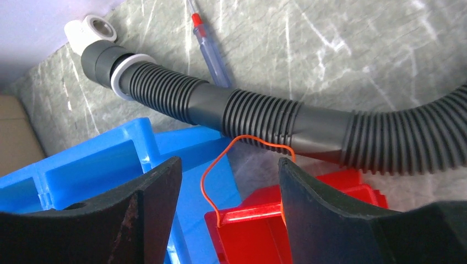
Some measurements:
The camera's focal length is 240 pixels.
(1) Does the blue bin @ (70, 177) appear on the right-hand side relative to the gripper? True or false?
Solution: false
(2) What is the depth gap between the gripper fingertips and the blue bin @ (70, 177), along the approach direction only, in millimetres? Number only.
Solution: 34
